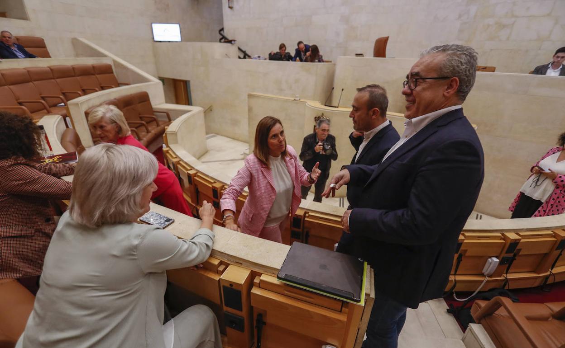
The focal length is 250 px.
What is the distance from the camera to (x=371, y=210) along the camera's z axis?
3.38 ft

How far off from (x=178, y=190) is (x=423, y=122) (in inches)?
69.1

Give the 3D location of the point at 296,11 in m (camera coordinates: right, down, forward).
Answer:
(0.46, -5.38, 8.11)

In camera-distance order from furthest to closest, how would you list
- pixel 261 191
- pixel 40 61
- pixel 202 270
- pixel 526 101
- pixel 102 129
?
pixel 40 61 > pixel 526 101 > pixel 102 129 > pixel 261 191 > pixel 202 270

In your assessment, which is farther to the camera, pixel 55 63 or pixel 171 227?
pixel 55 63

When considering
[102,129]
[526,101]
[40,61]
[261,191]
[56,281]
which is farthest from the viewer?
[40,61]

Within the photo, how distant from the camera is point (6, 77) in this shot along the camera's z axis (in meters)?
4.42

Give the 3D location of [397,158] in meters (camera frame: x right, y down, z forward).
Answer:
(0.48, -0.06, 1.02)

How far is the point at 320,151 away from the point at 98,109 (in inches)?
90.2

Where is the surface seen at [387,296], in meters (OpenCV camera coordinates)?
(0.52, 0.61, 1.21)

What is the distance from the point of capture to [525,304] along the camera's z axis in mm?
1747

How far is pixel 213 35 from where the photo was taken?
11.9 metres

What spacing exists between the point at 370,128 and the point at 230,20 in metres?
10.2

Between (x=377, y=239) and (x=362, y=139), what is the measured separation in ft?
4.74

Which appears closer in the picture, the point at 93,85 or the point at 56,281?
the point at 56,281

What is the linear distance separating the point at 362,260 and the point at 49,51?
30.9 ft

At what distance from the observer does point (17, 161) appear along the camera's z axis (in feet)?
4.49

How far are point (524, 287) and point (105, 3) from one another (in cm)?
1121

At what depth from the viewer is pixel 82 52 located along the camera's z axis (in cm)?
709

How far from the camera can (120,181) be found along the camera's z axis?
882 mm

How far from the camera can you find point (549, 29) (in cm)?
491

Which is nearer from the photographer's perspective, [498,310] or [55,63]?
[498,310]

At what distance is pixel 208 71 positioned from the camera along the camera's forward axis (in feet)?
27.4
